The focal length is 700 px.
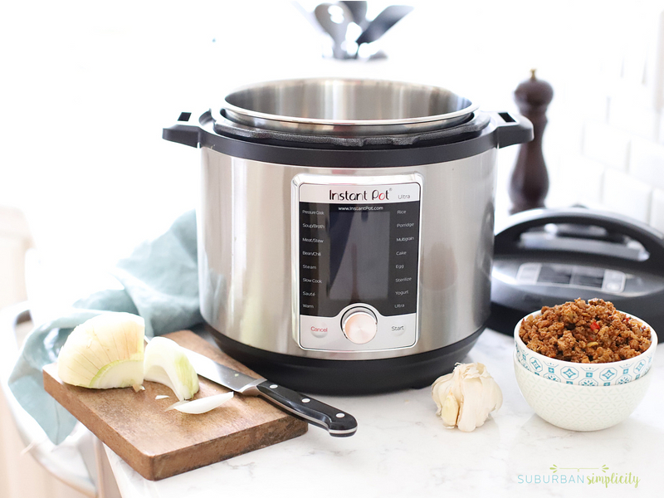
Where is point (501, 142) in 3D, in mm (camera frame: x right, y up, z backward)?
(183, 115, -757)

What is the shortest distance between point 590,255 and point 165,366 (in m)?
0.61

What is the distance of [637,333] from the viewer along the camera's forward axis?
2.22ft

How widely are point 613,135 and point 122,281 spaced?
0.83 metres

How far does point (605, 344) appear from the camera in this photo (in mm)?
660

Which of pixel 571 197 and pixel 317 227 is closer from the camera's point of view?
pixel 317 227

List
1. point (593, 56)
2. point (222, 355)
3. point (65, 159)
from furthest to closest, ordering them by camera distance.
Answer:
point (65, 159), point (593, 56), point (222, 355)

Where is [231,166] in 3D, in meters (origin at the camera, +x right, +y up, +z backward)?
(-0.10, 0.08, -0.70)

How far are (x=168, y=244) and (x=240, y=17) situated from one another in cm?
113

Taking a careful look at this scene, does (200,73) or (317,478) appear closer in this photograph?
(317,478)

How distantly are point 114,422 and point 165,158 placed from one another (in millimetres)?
1121

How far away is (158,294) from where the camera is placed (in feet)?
2.93

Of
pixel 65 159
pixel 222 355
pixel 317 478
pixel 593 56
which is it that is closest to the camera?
pixel 317 478

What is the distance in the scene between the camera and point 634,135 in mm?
1125

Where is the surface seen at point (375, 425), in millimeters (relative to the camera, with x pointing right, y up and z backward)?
(44, -178, -710)

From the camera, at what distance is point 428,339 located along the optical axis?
727mm

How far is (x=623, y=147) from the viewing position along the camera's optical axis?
1.15m

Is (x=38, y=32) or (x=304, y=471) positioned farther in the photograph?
(x=38, y=32)

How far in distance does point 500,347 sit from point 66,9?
1.44m

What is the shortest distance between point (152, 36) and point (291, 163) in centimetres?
135

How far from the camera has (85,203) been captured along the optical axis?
148 centimetres

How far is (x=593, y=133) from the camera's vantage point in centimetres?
125

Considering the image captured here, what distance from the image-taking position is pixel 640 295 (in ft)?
2.84
